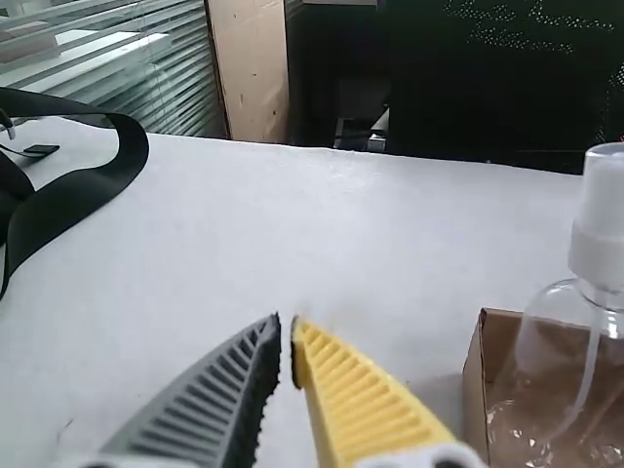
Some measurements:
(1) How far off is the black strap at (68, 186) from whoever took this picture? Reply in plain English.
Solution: The z-distance from the camera to the black strap at (68, 186) is 323 millimetres.
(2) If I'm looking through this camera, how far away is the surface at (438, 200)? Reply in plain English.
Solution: Along the camera's viewing axis, the surface at (438, 200) is 355 millimetres out.
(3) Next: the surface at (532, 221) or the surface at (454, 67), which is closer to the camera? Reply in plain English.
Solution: Measured from the camera, the closer of the surface at (532, 221) and the surface at (454, 67) is the surface at (532, 221).
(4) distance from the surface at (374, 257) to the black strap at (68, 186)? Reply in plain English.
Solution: The distance separating the surface at (374, 257) and the black strap at (68, 186) is roughly 226 millimetres.
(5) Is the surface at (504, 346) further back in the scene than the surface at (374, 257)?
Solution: No
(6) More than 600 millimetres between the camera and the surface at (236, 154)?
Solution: No
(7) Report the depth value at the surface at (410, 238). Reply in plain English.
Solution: Measured from the camera, the surface at (410, 238) is 319 millimetres away.
